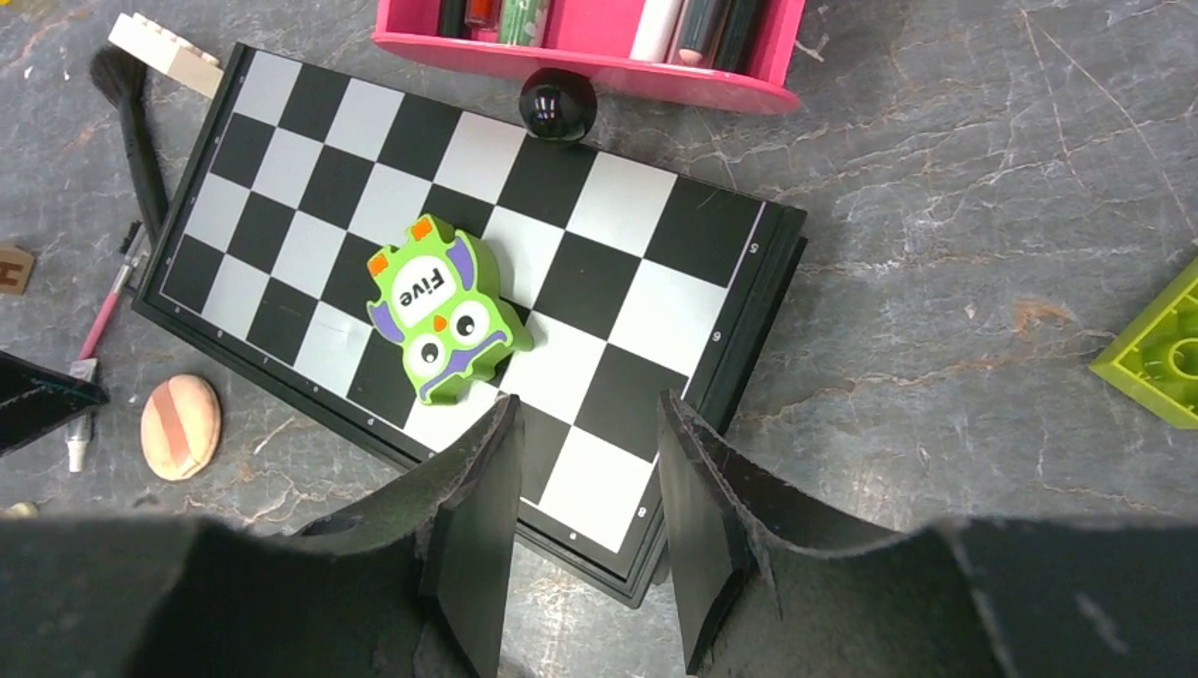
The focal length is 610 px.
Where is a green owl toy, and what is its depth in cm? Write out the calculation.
Location: (438, 311)
Edges: (404, 243), (487, 379)
Size in pixels = sqrt((487 - 404)^2 + (379 - 243)^2) = 159 px
Real size ≈ 6.7 cm
Distance = focal length * real size / size in pixels = 610 * 6.7 / 159 = 25.7 cm
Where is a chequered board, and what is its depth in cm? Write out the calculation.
Location: (335, 156)
Edges: (384, 443), (511, 126)
Size in pixels = sqrt((511 - 384)^2 + (443 - 126)^2) = 341 px
Real size ≈ 15.0 cm
Distance = focal length * real size / size in pixels = 610 * 15.0 / 341 = 26.8 cm
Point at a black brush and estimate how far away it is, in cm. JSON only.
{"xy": [117, 69], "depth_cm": 39.9}
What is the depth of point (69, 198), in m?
0.425
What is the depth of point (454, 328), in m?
0.241
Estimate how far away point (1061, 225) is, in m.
0.225
